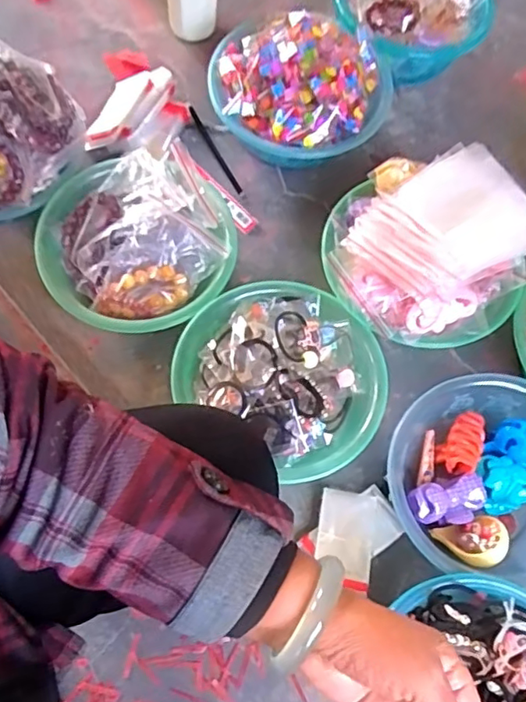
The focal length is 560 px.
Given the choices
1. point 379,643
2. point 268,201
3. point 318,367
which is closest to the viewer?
point 379,643

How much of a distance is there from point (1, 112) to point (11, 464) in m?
0.598

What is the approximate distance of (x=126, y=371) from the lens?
0.719m

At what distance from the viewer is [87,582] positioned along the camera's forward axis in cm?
30.8

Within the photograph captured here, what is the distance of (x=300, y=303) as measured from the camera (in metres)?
0.688

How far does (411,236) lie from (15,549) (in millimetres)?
510

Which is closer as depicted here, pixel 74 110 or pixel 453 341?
pixel 453 341

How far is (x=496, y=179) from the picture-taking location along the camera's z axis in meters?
0.735

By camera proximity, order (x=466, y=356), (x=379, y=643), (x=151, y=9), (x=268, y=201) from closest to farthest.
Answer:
(x=379, y=643) → (x=466, y=356) → (x=268, y=201) → (x=151, y=9)

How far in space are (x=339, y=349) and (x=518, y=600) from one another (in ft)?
1.071

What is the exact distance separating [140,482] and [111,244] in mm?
456

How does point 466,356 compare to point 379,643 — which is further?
point 466,356

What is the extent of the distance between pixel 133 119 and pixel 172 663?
757 millimetres

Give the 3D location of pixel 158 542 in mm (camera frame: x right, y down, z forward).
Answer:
(-59, 107, 293)

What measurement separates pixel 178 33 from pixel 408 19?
1.135ft

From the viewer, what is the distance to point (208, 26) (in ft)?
3.190

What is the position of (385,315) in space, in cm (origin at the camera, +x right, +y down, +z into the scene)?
(13.9, -3.2, 69.7)

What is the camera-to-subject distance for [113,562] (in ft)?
0.958

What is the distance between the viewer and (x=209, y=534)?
0.296 metres

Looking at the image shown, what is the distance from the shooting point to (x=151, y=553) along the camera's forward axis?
11.49 inches

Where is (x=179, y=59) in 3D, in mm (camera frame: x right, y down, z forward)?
(-133, -417, 940)

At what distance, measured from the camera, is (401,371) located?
29.01 inches

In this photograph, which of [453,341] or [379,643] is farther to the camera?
[453,341]
